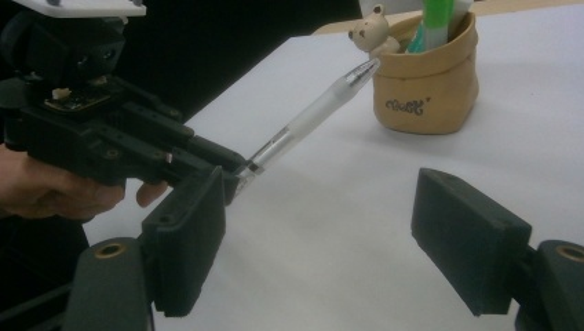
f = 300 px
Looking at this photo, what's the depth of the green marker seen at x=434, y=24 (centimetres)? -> 19.4 cm or so.
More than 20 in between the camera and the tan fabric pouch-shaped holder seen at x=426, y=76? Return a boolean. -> False
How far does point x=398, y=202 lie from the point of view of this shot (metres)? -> Its depth is about 0.218 m.
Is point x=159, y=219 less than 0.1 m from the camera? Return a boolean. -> True
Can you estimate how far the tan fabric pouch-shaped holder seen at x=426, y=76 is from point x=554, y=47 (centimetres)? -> Approximately 15.6 cm.
